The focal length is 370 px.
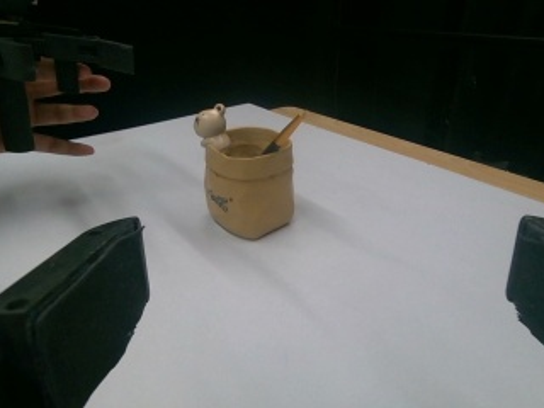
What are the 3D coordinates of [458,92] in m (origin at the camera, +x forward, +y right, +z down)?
(1.441, 0.749, -0.448)

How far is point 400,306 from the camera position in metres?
0.246

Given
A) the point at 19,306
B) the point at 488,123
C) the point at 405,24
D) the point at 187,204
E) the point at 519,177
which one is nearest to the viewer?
the point at 19,306

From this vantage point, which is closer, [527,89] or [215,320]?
[215,320]

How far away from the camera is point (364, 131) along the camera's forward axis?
2.024 ft

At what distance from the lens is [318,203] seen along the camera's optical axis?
374 millimetres

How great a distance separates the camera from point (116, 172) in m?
0.458

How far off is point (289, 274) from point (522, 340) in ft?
0.513

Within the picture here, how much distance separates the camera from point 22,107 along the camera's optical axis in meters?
0.340

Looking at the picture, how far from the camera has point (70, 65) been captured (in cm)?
34.5

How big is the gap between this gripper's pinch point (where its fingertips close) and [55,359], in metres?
0.074

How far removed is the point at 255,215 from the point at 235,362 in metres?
0.125

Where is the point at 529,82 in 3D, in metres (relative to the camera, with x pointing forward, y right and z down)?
(1.513, 1.102, -0.521)

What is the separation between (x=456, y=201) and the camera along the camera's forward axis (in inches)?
14.47

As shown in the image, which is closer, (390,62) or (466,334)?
(466,334)

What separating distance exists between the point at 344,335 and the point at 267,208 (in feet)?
0.407

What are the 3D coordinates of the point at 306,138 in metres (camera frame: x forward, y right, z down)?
(0.544, 0.052, -0.097)

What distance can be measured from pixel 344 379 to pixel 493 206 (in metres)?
0.257

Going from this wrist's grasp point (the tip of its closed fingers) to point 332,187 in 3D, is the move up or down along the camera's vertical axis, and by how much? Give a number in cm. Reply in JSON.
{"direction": "up", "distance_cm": 2.6}

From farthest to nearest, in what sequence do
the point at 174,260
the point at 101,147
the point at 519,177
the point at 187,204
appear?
the point at 101,147 → the point at 519,177 → the point at 187,204 → the point at 174,260

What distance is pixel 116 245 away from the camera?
72 mm

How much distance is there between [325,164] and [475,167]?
206 mm

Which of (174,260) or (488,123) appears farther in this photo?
(488,123)

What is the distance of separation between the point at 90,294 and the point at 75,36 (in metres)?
0.351

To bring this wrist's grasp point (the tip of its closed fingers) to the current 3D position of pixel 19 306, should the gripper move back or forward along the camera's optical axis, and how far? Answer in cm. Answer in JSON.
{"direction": "back", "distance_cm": 5.6}

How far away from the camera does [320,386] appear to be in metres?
0.198

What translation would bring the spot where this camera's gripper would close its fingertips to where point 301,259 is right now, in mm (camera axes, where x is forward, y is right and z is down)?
(184, 9, 36)
